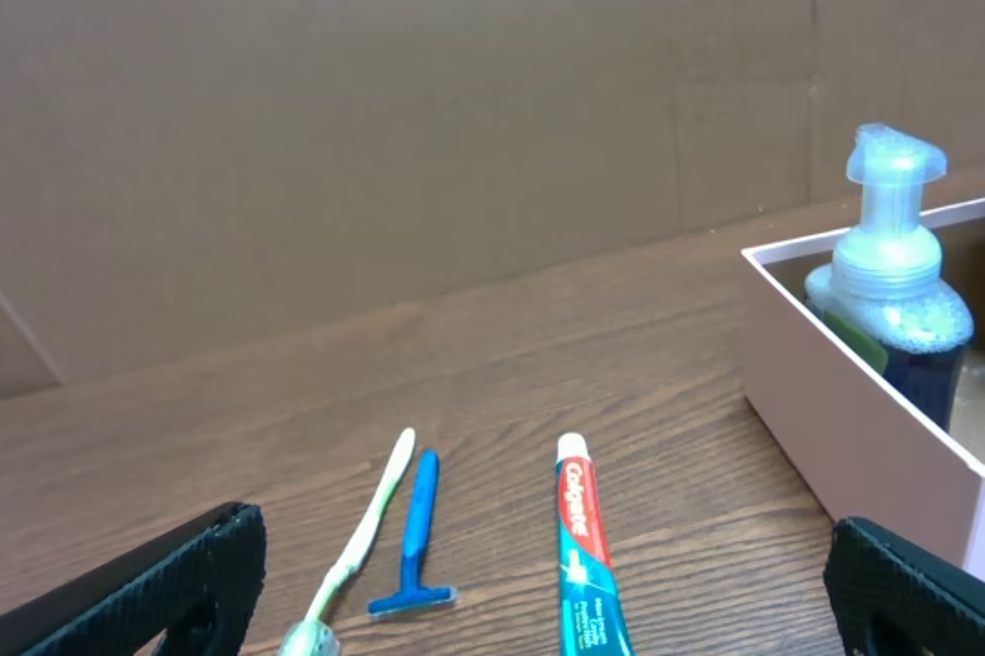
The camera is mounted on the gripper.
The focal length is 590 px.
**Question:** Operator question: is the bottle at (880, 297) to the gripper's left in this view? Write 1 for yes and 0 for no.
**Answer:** 0

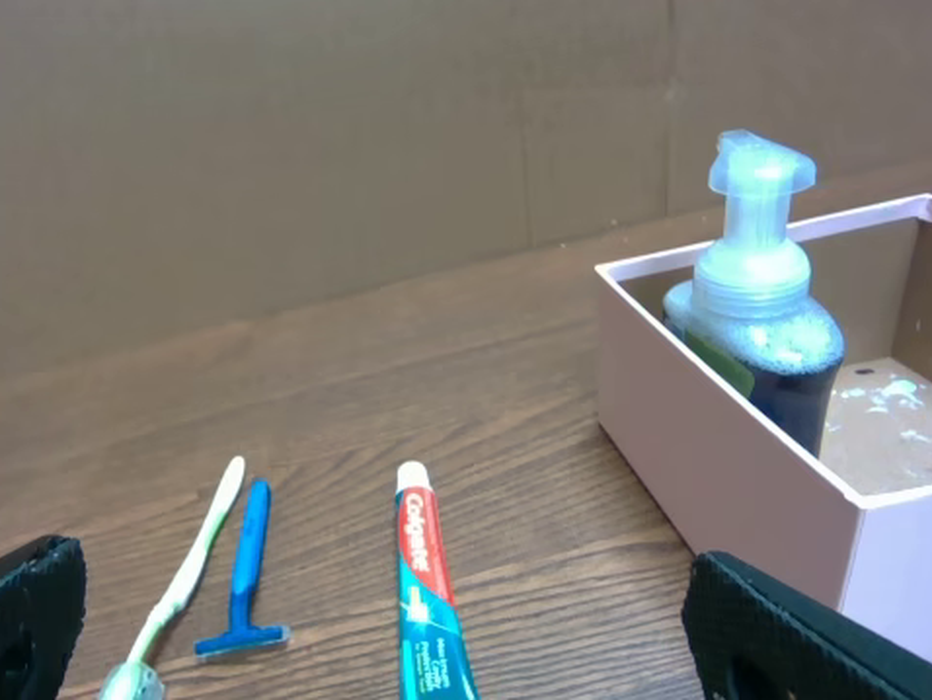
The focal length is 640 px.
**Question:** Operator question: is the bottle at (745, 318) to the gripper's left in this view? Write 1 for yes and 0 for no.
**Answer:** 0

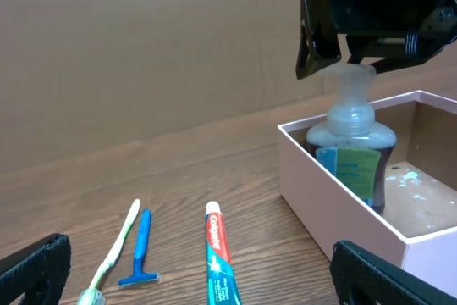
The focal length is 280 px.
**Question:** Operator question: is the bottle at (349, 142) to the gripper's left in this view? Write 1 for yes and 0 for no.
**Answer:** 0

